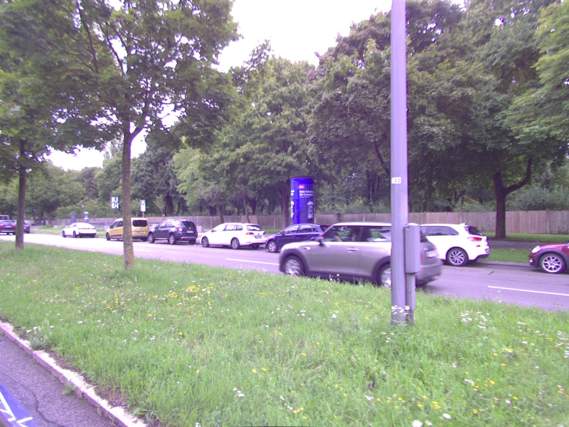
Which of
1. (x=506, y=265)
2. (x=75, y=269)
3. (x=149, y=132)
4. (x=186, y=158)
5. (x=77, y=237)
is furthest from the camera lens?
(x=186, y=158)

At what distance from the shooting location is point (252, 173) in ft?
82.9

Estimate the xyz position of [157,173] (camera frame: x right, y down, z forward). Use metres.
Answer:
(-23.83, -7.28, 65.95)

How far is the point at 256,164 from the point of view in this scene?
2457cm

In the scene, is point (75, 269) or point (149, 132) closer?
point (149, 132)

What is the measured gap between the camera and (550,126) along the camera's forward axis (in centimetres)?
1178

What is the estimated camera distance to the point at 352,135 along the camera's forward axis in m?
14.6

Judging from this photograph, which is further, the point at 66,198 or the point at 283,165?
the point at 66,198

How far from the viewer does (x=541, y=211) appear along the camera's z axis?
92.8 feet

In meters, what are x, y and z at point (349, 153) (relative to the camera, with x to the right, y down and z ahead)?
(3.14, -2.84, 17.28)

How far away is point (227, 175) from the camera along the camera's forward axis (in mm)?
27862

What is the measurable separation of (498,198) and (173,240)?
2032 centimetres

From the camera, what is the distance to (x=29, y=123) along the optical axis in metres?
7.36

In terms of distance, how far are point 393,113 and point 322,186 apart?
96.0 ft

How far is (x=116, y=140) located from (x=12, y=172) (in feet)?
25.0

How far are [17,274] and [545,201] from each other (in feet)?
111

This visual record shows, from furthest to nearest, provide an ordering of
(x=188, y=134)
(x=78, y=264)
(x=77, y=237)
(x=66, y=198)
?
(x=66, y=198) > (x=77, y=237) > (x=78, y=264) > (x=188, y=134)

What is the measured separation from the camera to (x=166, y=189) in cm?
6548

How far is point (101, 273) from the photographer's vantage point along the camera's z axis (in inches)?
326

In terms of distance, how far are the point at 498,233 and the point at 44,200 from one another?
6655 centimetres

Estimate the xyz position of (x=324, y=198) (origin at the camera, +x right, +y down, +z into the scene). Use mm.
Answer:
(7007, -2688, 63294)

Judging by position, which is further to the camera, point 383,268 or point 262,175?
point 262,175

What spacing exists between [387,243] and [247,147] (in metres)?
18.5
